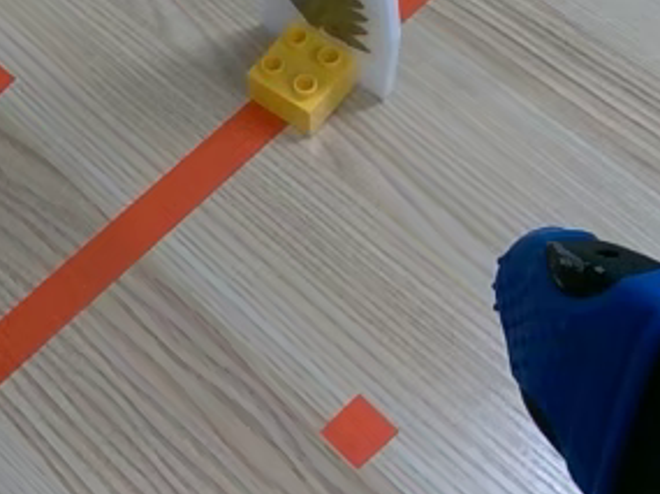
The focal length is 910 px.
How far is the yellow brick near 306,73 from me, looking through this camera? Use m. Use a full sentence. From the viewpoint of this photo, the yellow brick near 306,73 is 0.360 m away.
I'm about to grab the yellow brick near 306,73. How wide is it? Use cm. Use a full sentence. In reality, the yellow brick near 306,73 is 3.5 cm wide.
